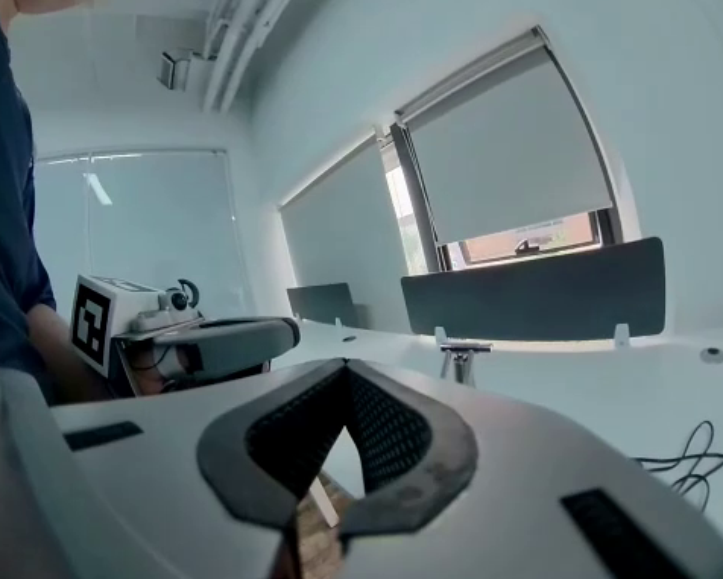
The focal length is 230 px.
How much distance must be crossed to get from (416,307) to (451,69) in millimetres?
996

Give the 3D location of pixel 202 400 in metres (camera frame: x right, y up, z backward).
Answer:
(-0.052, -0.039, -0.066)

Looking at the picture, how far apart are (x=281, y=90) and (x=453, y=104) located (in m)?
1.405

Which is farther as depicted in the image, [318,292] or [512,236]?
[318,292]

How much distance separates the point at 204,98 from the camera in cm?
136.9

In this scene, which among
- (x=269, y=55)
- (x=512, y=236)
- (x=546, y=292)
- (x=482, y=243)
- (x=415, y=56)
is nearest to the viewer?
(x=546, y=292)

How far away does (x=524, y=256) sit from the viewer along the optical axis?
1030 mm

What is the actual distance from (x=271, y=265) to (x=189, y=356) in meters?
1.998

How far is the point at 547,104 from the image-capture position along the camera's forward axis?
519mm

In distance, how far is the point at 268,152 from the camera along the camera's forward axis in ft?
5.416

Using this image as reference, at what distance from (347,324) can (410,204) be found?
0.734 meters

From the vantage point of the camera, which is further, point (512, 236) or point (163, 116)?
point (163, 116)

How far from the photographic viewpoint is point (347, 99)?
944 mm

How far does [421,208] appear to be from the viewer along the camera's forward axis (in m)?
1.028

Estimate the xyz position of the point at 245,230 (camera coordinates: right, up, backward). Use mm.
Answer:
(-1023, 498, -1827)

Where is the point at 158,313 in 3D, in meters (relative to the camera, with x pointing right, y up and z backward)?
(-0.163, -0.026, -0.151)

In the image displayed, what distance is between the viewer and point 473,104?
2.282 feet

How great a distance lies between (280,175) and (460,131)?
1.342 metres

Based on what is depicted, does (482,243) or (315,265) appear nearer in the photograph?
(482,243)

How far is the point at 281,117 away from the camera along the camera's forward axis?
140.2 cm

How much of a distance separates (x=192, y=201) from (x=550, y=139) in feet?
7.522

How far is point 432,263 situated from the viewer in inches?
42.47

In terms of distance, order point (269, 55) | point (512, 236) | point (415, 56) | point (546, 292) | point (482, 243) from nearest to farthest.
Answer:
point (546, 292) < point (415, 56) < point (512, 236) < point (482, 243) < point (269, 55)
